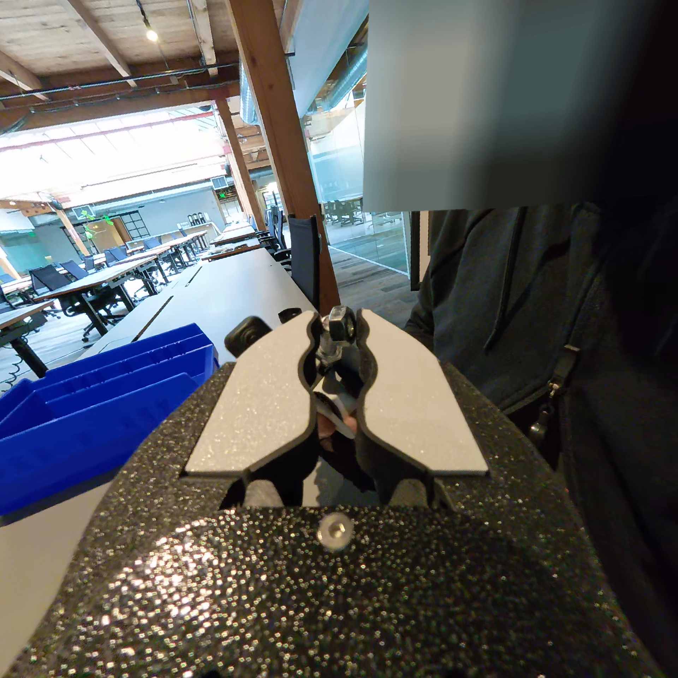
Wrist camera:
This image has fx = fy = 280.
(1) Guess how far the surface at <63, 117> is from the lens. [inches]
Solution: around 161.9 inches
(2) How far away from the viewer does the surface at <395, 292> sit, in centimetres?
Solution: around 304.3 centimetres
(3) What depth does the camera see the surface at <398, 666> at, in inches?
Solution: around 1.5 inches
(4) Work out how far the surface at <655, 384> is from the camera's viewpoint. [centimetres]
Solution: around 15.0 centimetres
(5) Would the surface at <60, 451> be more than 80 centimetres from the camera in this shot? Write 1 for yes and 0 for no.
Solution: 0
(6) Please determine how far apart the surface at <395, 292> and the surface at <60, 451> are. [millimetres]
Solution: around 2928 millimetres
